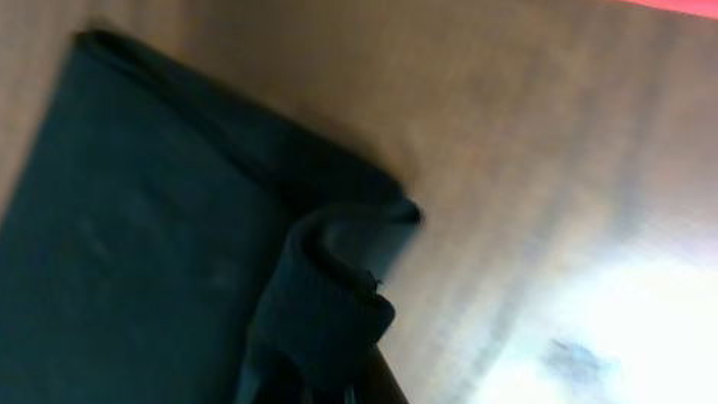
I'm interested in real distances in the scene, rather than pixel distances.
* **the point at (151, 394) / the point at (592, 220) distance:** 7.8 inches.
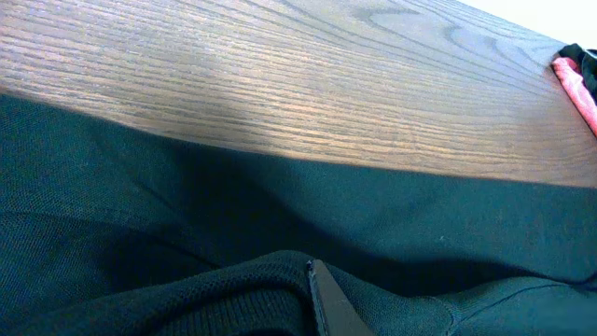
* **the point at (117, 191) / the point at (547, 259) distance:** 13.9 inches.
